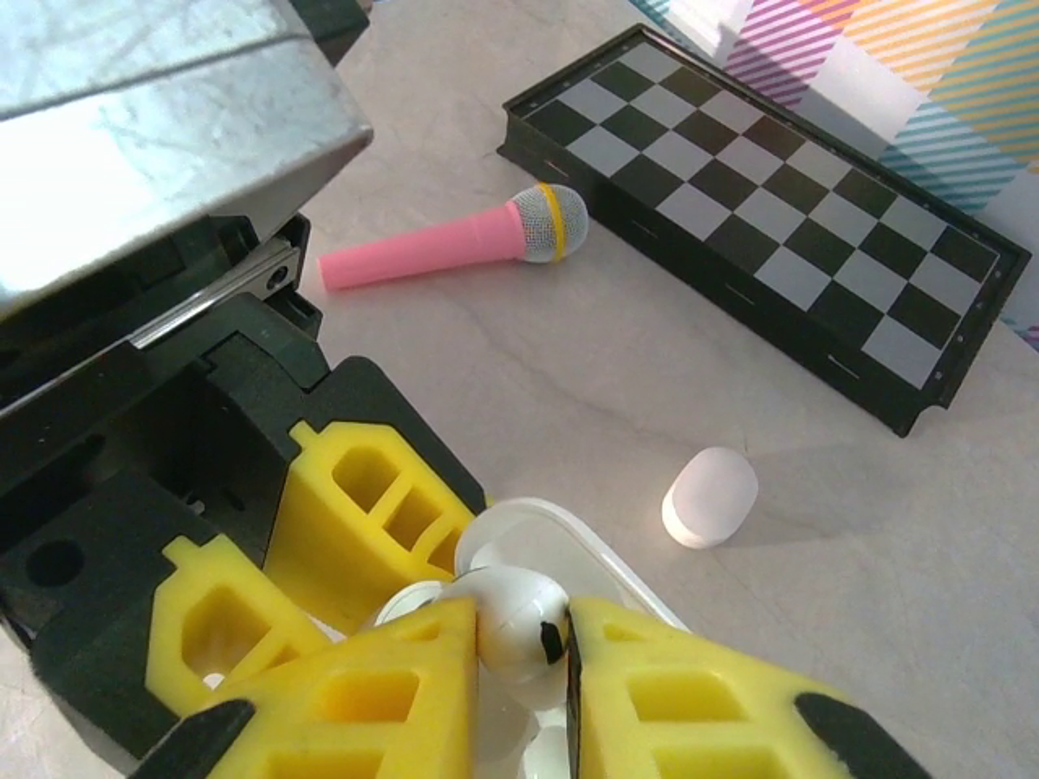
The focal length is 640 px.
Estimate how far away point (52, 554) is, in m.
0.080
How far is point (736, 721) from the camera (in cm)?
6.0
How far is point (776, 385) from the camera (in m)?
0.419
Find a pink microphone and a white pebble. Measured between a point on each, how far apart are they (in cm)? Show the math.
Pink microphone: pixel (453, 244), depth ≈ 40.8 cm
White pebble: pixel (711, 497), depth ≈ 34.3 cm
Offset in the image plane ≈ 21.0 cm
Depth offset = 40.8 - 34.3 = 6.5 cm
Straight-line distance = sqrt(offset in the image plane^2 + depth offset^2) = sqrt(21.0^2 + 6.5^2) = 22.0 cm
